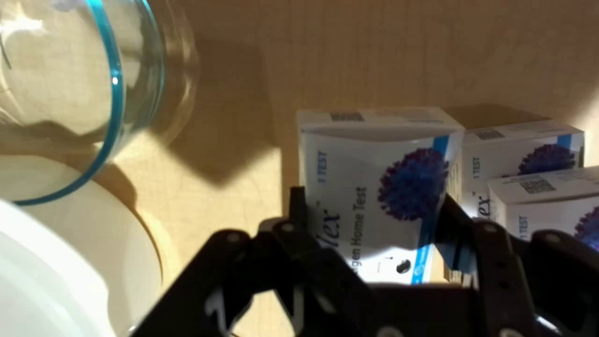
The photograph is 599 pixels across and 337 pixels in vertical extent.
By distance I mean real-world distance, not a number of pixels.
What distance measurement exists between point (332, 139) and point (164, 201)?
0.587 ft

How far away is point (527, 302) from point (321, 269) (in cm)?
4.9

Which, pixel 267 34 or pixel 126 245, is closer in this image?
pixel 267 34

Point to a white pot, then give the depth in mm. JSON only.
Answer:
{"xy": [52, 281], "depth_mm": 191}

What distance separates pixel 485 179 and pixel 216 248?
0.16m

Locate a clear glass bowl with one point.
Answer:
(114, 89)

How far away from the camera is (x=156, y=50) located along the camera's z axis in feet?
0.71

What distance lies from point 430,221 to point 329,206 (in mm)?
43

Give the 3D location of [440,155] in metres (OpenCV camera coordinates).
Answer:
(0.052, -0.005, 0.130)

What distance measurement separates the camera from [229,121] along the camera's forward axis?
0.23 metres

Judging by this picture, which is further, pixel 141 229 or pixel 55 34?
pixel 141 229

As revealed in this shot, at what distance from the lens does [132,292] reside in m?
0.23

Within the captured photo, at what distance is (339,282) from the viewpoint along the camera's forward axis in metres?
0.09

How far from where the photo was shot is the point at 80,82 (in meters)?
0.23

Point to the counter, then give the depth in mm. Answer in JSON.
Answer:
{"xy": [327, 56], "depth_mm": 211}

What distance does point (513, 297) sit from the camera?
82 millimetres

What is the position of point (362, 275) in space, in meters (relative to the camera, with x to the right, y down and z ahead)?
(0.027, 0.048, 0.154)

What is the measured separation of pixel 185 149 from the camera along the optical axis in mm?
243

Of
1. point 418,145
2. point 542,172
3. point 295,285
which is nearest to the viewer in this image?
point 295,285

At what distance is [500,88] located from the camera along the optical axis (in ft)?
0.69
